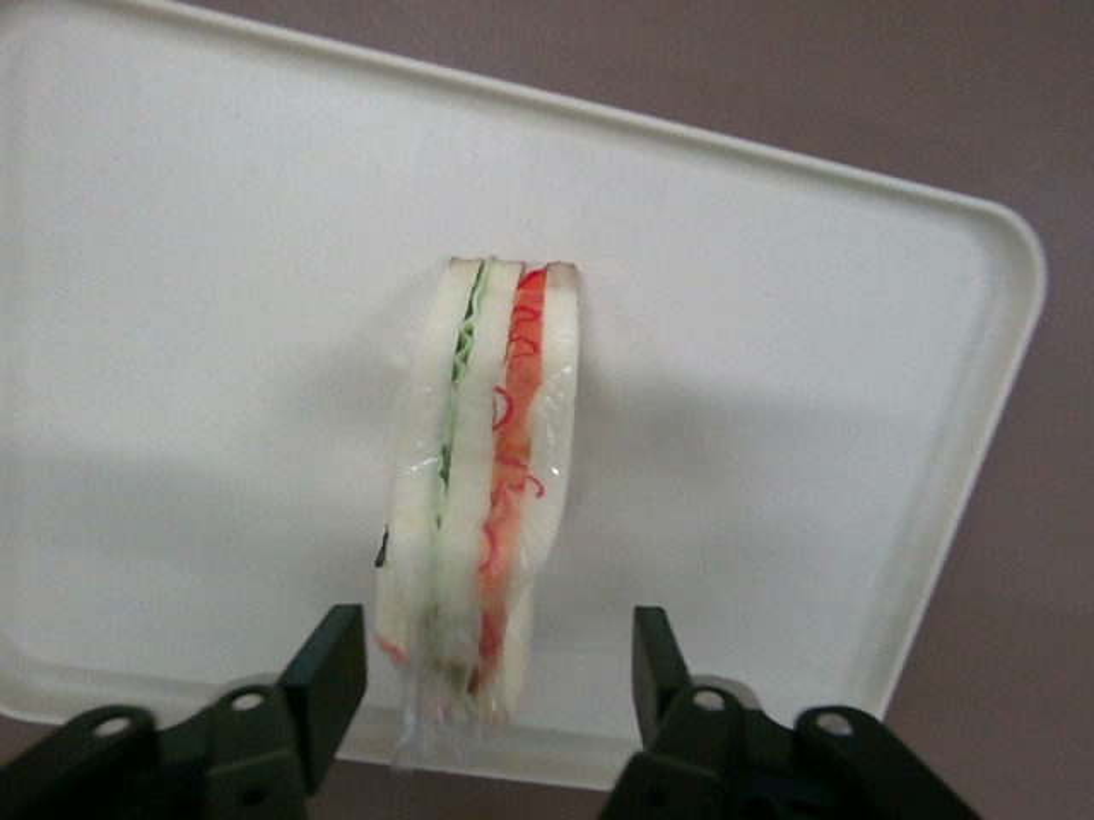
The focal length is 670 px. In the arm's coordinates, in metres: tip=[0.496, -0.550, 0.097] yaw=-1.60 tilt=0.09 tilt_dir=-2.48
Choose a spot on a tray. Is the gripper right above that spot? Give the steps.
Tray: pixel (236, 200)
Going straight down, the gripper lands at: (502, 596)
Offset right in the image ≈ -0.087 m
Offset up in the image ≈ 0.109 m
Image right, in the arm's axes = (cos(yaw), sin(yaw)) = (cos(-1.60), sin(-1.60)) = (-0.029, -1.000)
Image up, in the arm's axes = (-sin(yaw), cos(yaw)) = (1.000, -0.029)
Move = offset right × image right + offset up × image up = -0.087 × (-0.029, -1.000) + 0.109 × (1.000, -0.029) = (0.112, 0.084) m
New position = tip + move = (0.496, -0.550) + (0.112, 0.084) = (0.608, -0.466) m
Length of the move = √(0.112² + 0.084²) = 0.140 m
Lined up (within 0.02 m)? 0.140 ≥ 0.02, so no
